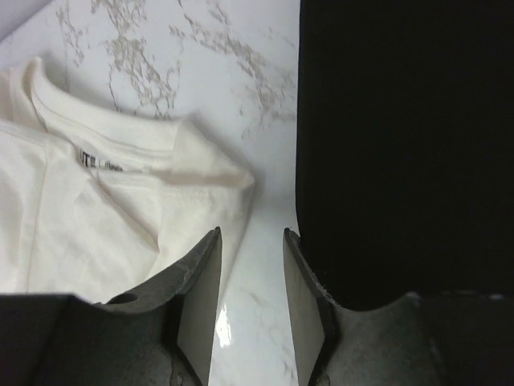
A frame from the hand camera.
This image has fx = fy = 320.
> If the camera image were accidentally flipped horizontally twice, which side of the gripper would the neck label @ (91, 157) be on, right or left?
left
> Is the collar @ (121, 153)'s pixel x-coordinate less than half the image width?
yes
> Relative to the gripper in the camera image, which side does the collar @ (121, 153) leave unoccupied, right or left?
right
